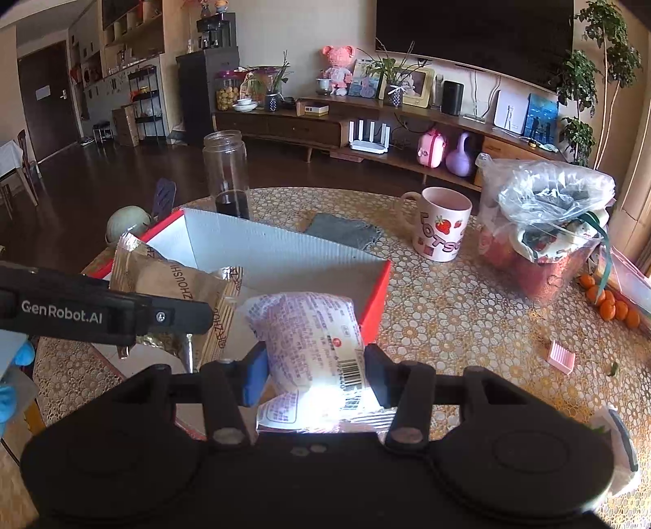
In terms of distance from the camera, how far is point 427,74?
146.9cm

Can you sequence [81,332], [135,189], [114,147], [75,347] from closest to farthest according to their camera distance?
1. [81,332]
2. [75,347]
3. [135,189]
4. [114,147]

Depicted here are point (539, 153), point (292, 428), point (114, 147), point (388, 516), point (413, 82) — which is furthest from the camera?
point (114, 147)

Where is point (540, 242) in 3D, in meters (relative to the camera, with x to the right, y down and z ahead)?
(0.312, -0.050, 0.343)

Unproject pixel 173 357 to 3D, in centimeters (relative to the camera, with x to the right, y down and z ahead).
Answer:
(-16.9, 9.3, 31.6)

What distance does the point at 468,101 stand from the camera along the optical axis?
146.3cm

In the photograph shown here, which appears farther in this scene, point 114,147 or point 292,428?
point 114,147

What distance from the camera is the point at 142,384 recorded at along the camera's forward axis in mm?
74

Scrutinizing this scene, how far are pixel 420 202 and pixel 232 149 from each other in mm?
287

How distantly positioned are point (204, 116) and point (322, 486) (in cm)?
269.8

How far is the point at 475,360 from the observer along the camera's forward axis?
0.317m

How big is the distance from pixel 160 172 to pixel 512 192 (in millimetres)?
2420

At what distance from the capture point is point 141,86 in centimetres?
223.3

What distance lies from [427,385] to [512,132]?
1.942 m

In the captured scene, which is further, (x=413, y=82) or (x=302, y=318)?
(x=413, y=82)

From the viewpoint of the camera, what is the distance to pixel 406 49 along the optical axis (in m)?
1.391

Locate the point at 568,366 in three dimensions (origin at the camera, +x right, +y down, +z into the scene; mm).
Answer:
(331, 118, 288)

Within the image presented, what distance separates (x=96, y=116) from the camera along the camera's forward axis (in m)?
2.952

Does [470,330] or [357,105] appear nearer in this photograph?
[470,330]

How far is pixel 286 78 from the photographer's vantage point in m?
1.903

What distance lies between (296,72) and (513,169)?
83.28 inches

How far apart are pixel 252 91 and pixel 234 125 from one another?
300 millimetres

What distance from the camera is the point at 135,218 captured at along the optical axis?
42.8 cm
